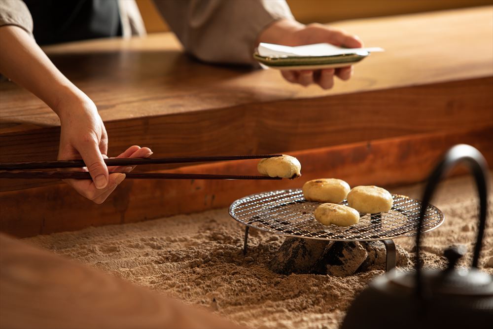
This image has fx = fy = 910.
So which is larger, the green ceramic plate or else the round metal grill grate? The round metal grill grate.
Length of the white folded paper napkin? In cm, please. 17.5 centimeters.
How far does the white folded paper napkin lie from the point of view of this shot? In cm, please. 128.9 centimeters.
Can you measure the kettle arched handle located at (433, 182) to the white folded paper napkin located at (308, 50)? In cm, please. 58.8 centimeters.
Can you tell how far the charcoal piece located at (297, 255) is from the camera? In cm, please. 103.6 centimeters.
